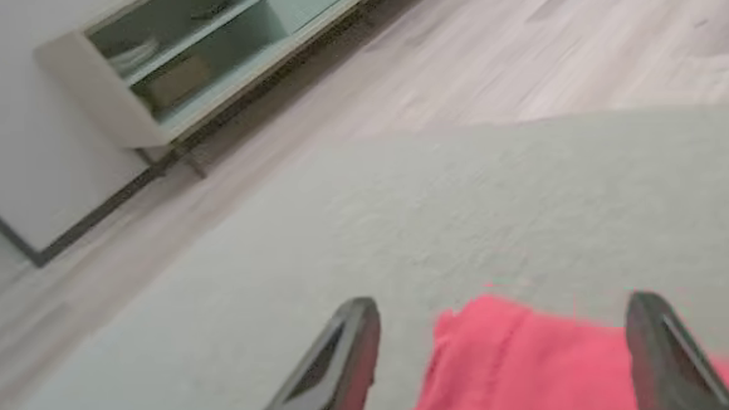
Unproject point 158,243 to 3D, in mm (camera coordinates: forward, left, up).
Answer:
(1783, 536, -108)

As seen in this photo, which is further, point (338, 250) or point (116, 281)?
point (116, 281)

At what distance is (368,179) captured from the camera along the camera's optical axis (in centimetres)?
45.4

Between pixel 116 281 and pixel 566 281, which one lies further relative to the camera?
pixel 116 281

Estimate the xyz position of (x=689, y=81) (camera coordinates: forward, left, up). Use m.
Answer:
(1.048, -0.580, 0.229)

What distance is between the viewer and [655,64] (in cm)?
115.9

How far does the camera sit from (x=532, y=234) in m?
0.281

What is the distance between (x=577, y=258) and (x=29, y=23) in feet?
7.116

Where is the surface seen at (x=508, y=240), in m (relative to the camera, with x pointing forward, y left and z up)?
(0.286, -0.067, -0.017)

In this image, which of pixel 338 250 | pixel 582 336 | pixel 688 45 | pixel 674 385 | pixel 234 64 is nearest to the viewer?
pixel 674 385

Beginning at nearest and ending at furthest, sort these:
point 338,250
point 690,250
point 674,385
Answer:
point 674,385, point 690,250, point 338,250

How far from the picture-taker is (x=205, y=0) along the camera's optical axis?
213.9 cm

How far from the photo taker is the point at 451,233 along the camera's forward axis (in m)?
0.319

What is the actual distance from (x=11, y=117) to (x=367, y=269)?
6.589 feet

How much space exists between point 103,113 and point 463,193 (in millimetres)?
1914

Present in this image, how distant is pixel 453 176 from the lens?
0.384 metres

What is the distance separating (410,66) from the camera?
1.933 metres

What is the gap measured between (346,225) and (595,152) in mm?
160

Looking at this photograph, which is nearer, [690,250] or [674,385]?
[674,385]

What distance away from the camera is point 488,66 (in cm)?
160.8

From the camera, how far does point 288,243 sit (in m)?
0.422

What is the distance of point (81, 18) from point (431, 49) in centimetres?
107.5

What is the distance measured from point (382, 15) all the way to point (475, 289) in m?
2.478
